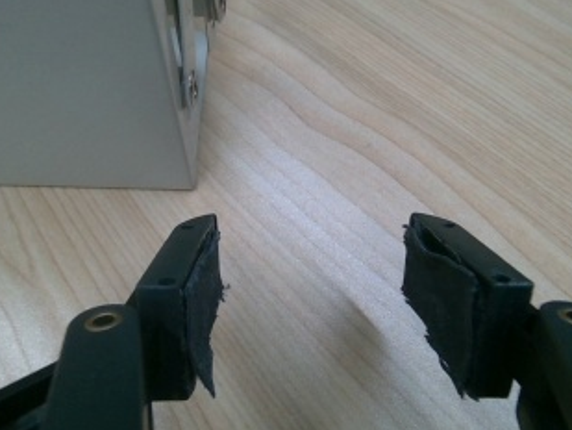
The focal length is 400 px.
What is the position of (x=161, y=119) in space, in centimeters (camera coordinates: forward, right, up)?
(9.3, -2.9, 2.2)

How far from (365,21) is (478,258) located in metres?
0.15

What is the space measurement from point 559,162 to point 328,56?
4.04 inches

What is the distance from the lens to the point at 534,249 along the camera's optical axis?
13.7 centimetres

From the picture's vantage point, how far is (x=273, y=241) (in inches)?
5.14

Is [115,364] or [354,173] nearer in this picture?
[115,364]

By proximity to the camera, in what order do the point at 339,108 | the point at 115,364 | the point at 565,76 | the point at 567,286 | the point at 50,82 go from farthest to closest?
the point at 565,76, the point at 339,108, the point at 567,286, the point at 50,82, the point at 115,364

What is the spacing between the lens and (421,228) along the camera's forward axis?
0.09 m

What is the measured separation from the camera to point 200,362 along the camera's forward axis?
0.07 m

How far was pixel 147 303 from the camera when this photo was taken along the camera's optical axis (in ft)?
0.22

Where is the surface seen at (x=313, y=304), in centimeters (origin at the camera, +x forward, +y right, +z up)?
(12.1, 0.8, -2.7)

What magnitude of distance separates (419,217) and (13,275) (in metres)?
0.12

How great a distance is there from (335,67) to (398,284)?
0.10m

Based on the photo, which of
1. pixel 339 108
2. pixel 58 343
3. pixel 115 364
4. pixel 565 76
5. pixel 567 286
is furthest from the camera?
pixel 565 76

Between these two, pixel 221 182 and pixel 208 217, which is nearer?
pixel 208 217

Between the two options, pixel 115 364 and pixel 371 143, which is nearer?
pixel 115 364

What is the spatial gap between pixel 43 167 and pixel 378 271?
0.10 meters

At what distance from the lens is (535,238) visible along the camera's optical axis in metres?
0.14

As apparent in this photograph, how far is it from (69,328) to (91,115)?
5.2cm

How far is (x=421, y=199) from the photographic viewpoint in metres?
0.14

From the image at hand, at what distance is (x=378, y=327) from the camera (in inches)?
4.71

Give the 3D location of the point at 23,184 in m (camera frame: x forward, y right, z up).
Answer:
(0.132, -0.088, 0.010)

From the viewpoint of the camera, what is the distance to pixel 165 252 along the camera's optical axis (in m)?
0.08
